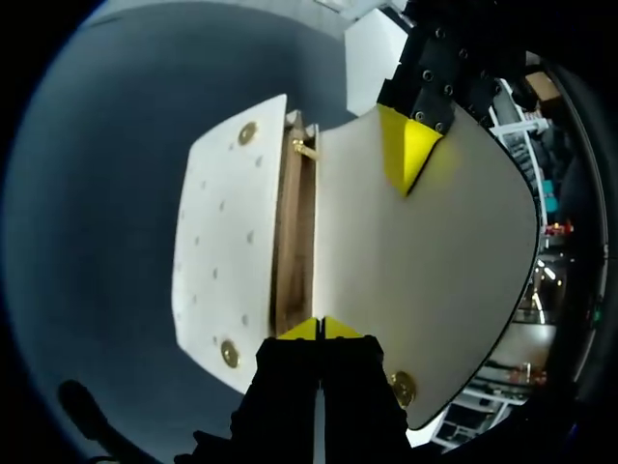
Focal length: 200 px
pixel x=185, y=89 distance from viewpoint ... 18.1 cm
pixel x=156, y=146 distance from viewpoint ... 17.0 cm
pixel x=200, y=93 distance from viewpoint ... 19.4 cm
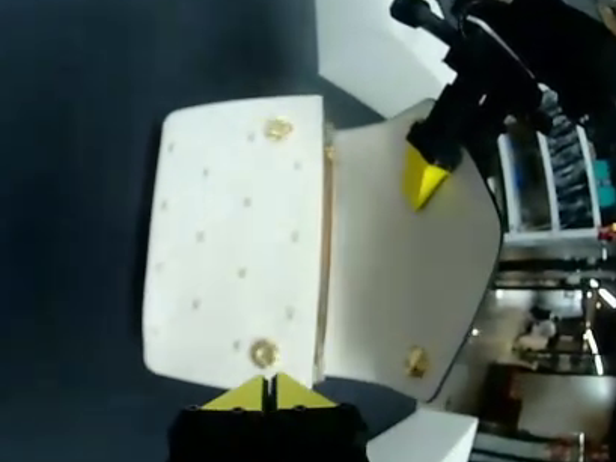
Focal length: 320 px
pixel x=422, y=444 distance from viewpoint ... 44.1 cm
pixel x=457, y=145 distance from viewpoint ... 16.9 cm
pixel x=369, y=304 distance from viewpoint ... 21.4 cm
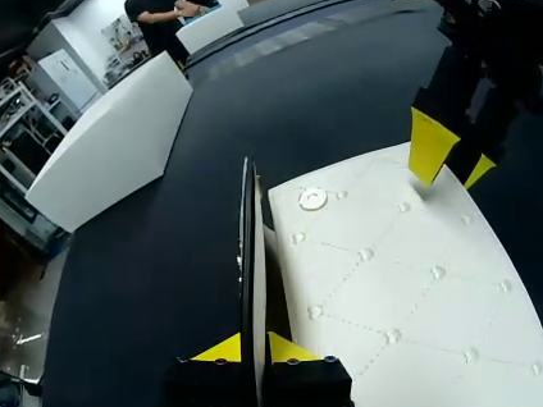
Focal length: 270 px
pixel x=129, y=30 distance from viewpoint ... 396.0 cm
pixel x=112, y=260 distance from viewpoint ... 35.1 cm
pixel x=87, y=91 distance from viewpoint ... 369.9 cm
